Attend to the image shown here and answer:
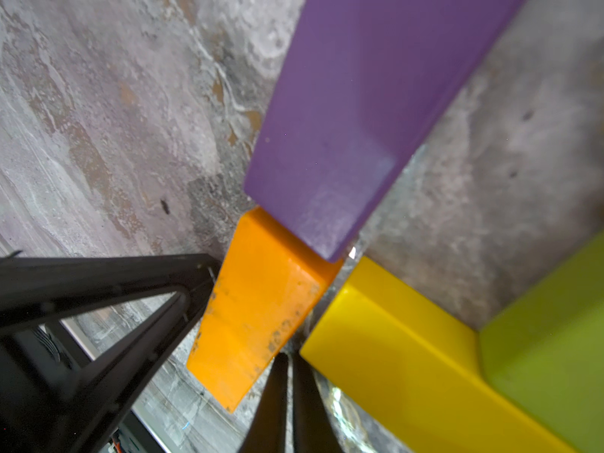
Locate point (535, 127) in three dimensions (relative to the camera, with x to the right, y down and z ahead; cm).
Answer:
(4.0, -1.6, 4.6)

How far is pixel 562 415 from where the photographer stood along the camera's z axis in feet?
0.153

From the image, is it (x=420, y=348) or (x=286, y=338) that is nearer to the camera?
(x=420, y=348)

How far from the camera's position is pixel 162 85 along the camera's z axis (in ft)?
0.270

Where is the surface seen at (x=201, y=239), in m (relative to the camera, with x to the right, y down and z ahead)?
(-0.041, 0.005, 0.100)

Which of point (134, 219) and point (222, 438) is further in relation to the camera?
point (222, 438)

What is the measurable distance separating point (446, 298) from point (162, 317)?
90mm

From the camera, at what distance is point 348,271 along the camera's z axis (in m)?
0.074

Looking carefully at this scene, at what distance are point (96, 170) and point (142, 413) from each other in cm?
21.7

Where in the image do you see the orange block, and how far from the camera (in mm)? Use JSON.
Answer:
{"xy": [258, 310], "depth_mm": 76}

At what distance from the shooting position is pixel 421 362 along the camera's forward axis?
56mm

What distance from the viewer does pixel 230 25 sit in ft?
0.212

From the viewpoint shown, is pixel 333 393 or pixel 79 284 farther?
pixel 333 393

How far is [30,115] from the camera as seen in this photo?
135 millimetres

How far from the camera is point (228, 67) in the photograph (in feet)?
0.226

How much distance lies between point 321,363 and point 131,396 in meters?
0.061

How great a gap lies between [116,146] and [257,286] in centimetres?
9.0

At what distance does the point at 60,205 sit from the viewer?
6.14 inches
